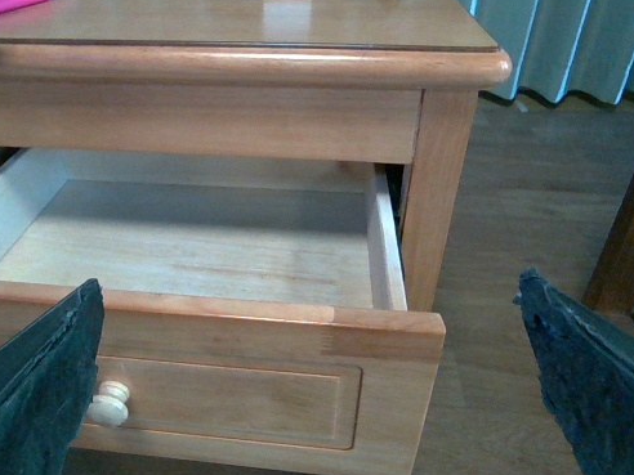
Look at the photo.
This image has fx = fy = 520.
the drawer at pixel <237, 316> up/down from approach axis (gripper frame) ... down: 12.4 cm
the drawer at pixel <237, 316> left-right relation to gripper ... left
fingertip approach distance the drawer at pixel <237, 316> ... 11.7 cm
